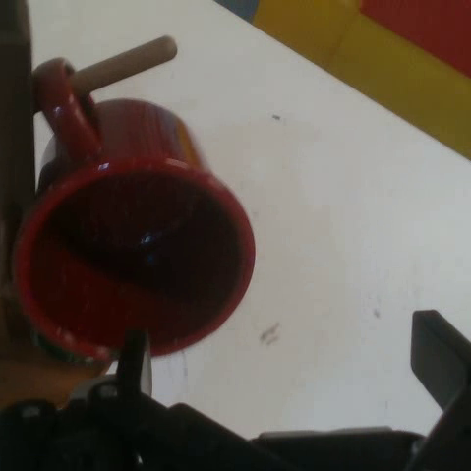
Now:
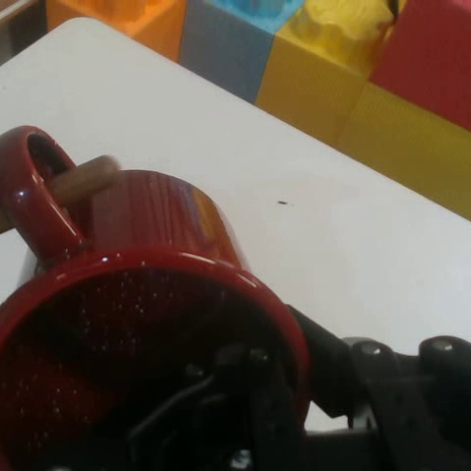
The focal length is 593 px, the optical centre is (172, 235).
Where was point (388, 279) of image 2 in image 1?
[365, 189]
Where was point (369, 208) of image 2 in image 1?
[353, 127]
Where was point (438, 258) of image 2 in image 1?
[409, 173]
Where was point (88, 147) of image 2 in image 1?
[101, 54]
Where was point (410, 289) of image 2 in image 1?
[383, 198]
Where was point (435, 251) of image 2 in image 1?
[407, 167]
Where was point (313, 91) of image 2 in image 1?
[307, 18]
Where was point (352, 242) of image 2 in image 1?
[336, 155]
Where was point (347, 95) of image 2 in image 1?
[339, 24]
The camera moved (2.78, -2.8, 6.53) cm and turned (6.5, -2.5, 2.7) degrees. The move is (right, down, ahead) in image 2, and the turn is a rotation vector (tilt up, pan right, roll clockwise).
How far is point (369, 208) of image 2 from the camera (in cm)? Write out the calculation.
Match in image 1: (353, 127)
Lens distortion: small
Corrected for the turn = (353, 127) rotated by (-6.5, 2.5, -2.7) degrees = (375, 185)
Parallax in y = 185 − 208 = -23 px
Pixels from centre = 185 − 235 = -50 px
Depth = (focal length × move down − pixels from centre × move ahead) ÷ parallax = (593 × (-2.8) − (-50) × 6.53) ÷ (-23) = (-1660.4 − (-326.5)) ÷ (-23) = -1333.9 ÷ (-23) = 58.0 cm
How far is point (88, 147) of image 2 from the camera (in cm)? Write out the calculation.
Match in image 1: (101, 54)
Lens distortion: small
Corrected for the turn = (101, 54) rotated by (-6.5, 2.5, -2.7) degrees = (122, 129)
Parallax in x = 122 − 88 = 34 px
Pixels from centre = 122 − 172 = -50 px
Depth = (focal length × move right − pixels from centre × move ahead) ÷ parallax = (593 × 2.78 − (-50) × 6.53) ÷ 34 = (1648.54 − (-326.5)) ÷ 34 = 1975.04 ÷ 34 = 58.1 cm
